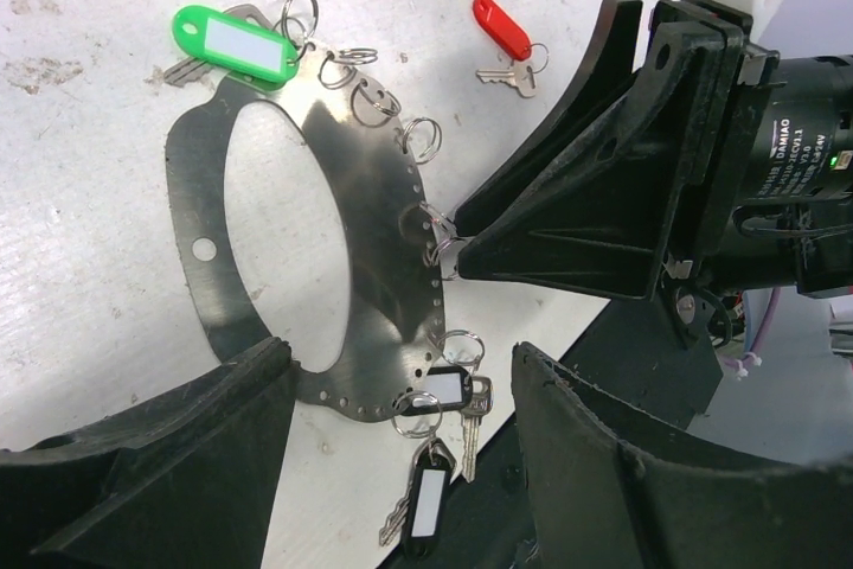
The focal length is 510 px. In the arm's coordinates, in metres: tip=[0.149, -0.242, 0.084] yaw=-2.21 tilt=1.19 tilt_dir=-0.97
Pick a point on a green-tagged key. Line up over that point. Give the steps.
Green-tagged key: at (226, 42)
Going straight down, the gripper lands at: (289, 359)
Offset right in the image: about -0.036 m
Offset up in the image: about 0.124 m
Image right, in the arm's axes = (cos(yaw), sin(yaw)) = (cos(-2.21), sin(-2.21)) = (-0.597, -0.803)
Image up, in the arm's axes = (-sin(yaw), cos(yaw)) = (0.803, -0.597)
Move = offset right * image right + offset up * image up = -0.036 * (-0.597, -0.803) + 0.124 * (0.803, -0.597) = (0.121, -0.045) m
Target = tip + move = (0.149, -0.242) + (0.121, -0.045) = (0.270, -0.287) m
Length of the move = sqrt(0.121^2 + (-0.045)^2) = 0.129 m
Lined up before the move (within 0.02 m)? 0.129 >= 0.02, so no
